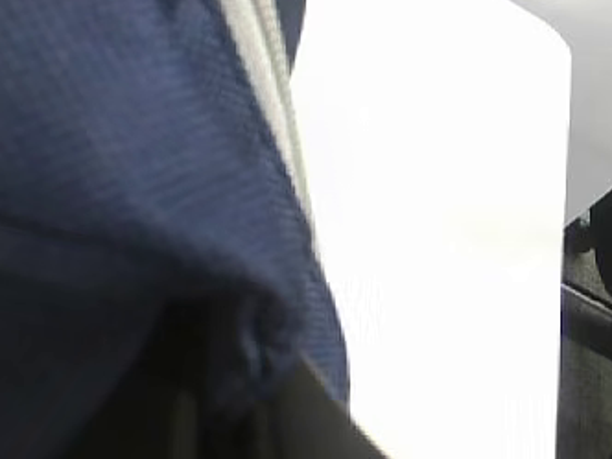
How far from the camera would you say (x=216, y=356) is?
0.330ft

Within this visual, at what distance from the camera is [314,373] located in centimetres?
10.0

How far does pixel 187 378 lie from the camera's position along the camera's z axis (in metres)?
0.095

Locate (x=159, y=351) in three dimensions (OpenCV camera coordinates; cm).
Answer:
(-1.6, 1.4, 10.1)

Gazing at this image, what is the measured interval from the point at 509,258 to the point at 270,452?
1.344 feet

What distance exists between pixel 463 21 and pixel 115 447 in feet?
1.832

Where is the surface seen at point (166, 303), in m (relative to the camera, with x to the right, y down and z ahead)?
(-0.016, 0.008, 0.102)

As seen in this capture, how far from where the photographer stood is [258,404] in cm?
9.2

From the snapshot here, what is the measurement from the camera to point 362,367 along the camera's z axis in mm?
384

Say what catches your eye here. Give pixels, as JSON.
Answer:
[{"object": "zipper", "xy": [253, 28]}]

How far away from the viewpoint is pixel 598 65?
0.736m

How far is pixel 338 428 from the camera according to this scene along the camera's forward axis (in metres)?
0.089

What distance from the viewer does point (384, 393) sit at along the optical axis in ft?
1.251
